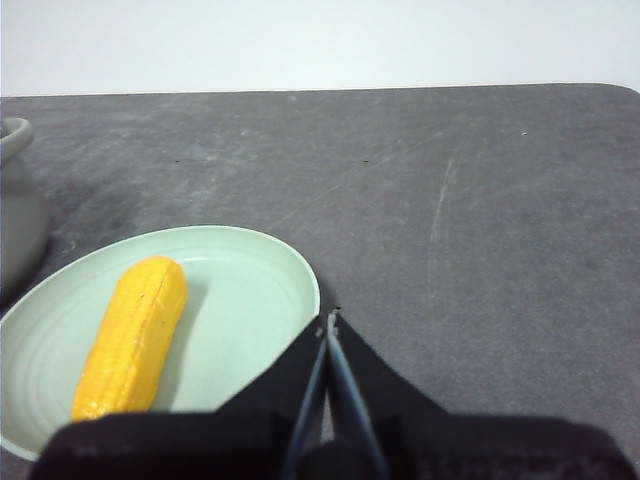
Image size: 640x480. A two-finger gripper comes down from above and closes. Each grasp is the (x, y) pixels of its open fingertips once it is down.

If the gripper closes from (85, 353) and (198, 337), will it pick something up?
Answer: Yes

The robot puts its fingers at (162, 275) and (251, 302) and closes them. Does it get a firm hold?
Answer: No

